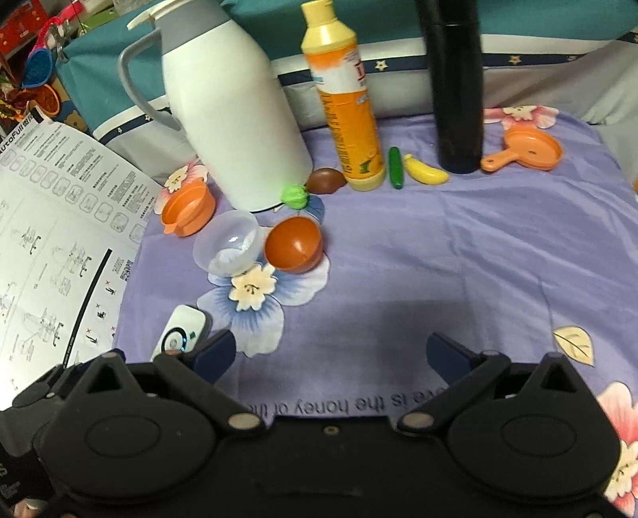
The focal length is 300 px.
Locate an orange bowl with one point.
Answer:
(187, 207)

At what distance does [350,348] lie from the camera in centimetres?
26.8

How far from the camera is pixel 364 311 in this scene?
11.20 inches

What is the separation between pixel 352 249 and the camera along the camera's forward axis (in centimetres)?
32.9

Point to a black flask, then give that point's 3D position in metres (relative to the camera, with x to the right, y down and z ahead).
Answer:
(454, 83), at (0.133, -0.192, 0.254)

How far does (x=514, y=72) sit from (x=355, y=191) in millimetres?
286

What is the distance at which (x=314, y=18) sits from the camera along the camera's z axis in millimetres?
206

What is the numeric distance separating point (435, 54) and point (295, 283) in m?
0.295

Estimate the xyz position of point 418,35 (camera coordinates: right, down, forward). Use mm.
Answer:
(113, -291, 284)

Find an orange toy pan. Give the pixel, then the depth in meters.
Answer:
(526, 151), 0.331 meters

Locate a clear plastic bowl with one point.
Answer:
(227, 247)

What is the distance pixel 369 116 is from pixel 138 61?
0.448 m

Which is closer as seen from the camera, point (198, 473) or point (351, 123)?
point (198, 473)

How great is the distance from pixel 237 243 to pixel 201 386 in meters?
0.335

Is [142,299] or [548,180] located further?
[142,299]

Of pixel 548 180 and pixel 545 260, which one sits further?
pixel 548 180

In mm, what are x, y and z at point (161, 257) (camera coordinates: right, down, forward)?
(-271, -8, 419)

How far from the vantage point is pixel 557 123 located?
1.119ft

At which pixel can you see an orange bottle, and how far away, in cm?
[347,100], 26.8 cm

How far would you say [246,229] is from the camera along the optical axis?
1.229ft

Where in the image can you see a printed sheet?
(51,239)

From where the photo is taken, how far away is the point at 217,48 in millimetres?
239

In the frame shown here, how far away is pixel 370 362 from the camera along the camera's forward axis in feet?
0.835
